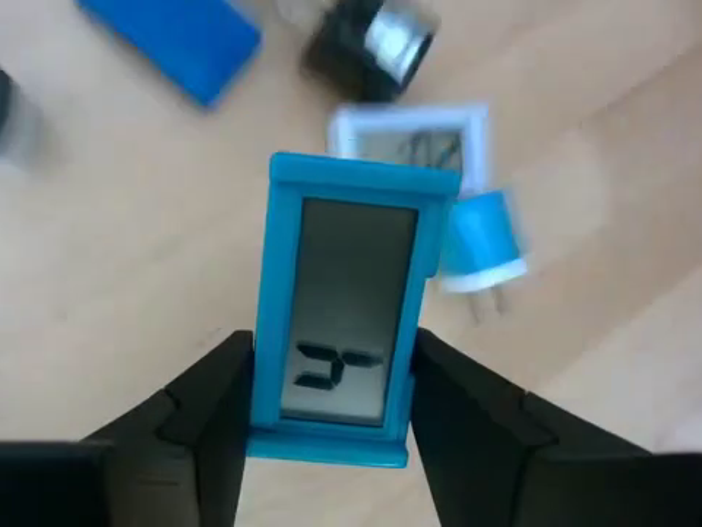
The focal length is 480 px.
How much is the width of the blue clock, in cm?
=> Maybe 3.0 centimetres.
How much does the blue clock measure along its longest side, in cm?
=> Maybe 5.8 centimetres.
Distance of the dark blue block from the lens, in cm?
=> About 17.3 centimetres from the camera.
How much distance separates the camera from the blue clock, in cm?
=> Around 8.3 centimetres.
